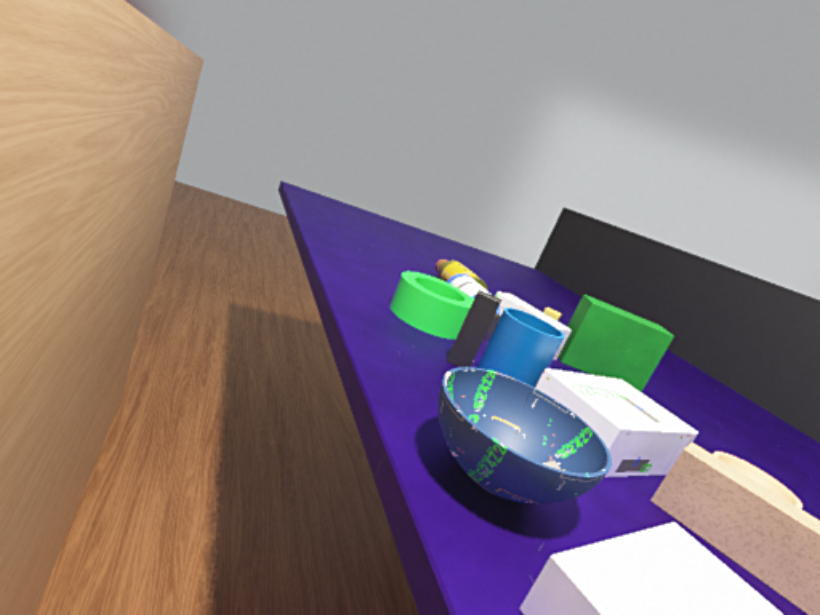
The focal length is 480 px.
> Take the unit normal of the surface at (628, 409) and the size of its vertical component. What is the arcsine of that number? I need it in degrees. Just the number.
90
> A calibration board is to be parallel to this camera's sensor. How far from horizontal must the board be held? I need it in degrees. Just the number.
74
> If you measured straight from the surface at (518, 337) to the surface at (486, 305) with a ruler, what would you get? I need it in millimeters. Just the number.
53
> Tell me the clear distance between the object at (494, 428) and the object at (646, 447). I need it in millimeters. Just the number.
48
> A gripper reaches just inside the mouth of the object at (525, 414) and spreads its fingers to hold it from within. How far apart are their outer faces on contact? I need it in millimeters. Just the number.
126
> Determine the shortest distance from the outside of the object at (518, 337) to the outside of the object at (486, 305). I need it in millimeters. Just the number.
6
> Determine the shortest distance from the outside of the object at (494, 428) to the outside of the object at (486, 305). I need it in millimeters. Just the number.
124
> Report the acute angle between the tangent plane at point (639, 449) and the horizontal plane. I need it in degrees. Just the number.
90
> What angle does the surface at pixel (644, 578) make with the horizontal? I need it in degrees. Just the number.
0
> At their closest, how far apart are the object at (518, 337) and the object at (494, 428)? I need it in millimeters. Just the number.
89
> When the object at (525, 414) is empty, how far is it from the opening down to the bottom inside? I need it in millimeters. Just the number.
50
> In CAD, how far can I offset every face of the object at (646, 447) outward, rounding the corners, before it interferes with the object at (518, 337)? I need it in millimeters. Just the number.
16
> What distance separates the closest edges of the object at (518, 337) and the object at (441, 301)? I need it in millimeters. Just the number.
78
